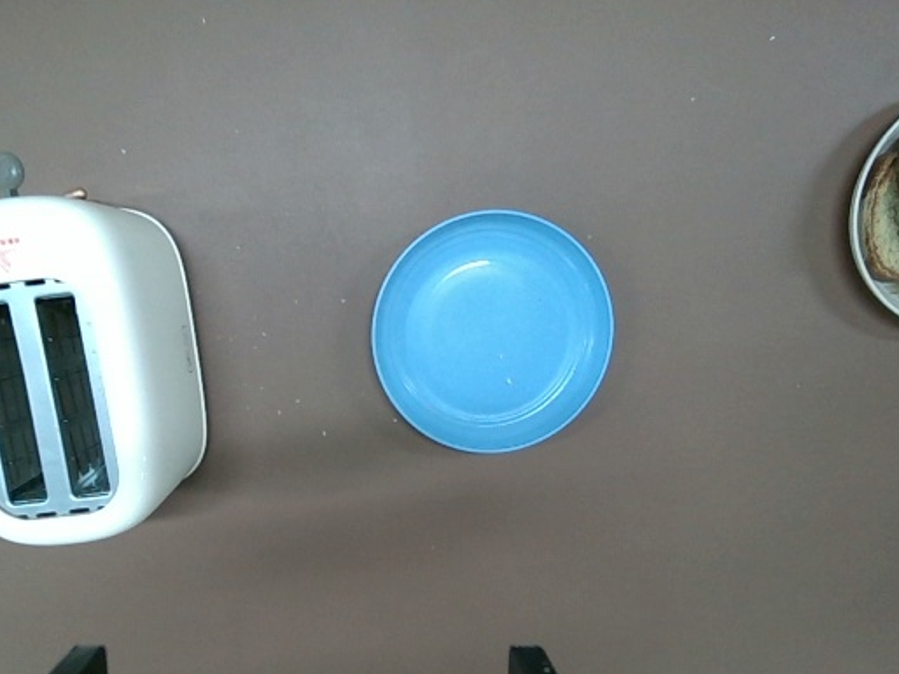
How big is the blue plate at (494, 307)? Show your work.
Real size ≈ 19.9 cm
Edges: (493, 210), (493, 452)
Size in the image = 452 − 210 = 242 px
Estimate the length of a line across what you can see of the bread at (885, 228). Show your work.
Real size ≈ 10.0 cm
Edges: (885, 154), (885, 280)
Size in the image = 280 − 154 = 126 px
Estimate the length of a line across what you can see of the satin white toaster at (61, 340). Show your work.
Real size ≈ 21.7 cm
Edges: (61, 198), (61, 543)
Size in the image = 543 − 198 = 345 px
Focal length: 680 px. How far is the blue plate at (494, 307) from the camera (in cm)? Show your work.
Depth = focal length × real size / size in the image = 680 × 19.9 / 242 = 55.9 cm
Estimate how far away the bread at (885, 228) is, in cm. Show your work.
Depth = focal length × real size / size in the image = 680 × 10.0 / 126 = 54.0 cm
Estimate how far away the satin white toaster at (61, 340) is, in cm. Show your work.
Depth = focal length × real size / size in the image = 680 × 21.7 / 345 = 42.8 cm
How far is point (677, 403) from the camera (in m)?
0.591
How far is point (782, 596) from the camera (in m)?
0.624
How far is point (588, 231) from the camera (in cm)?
56.4
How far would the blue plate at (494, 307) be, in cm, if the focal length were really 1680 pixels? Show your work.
Depth = focal length × real size / size in the image = 1680 × 19.9 / 242 = 138.1 cm
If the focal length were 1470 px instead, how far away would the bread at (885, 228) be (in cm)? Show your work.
Depth = focal length × real size / size in the image = 1470 × 10.0 / 126 = 116.7 cm
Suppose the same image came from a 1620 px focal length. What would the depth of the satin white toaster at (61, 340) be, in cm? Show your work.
Depth = focal length × real size / size in the image = 1620 × 21.7 / 345 = 101.9 cm
